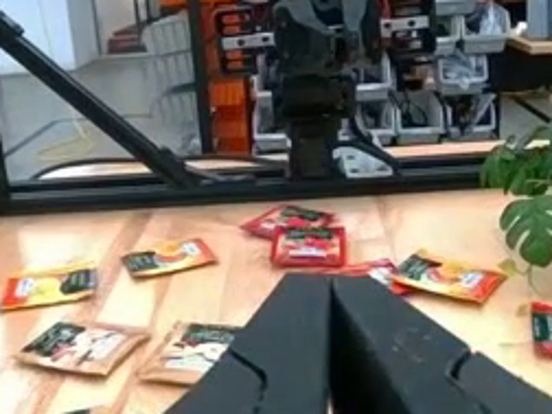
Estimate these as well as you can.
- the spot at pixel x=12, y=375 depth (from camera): 466 mm.
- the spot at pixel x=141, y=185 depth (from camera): 785 mm.
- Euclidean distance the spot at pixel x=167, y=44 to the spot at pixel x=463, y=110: 1223 mm.
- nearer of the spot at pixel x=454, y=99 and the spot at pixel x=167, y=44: The spot at pixel x=454, y=99.
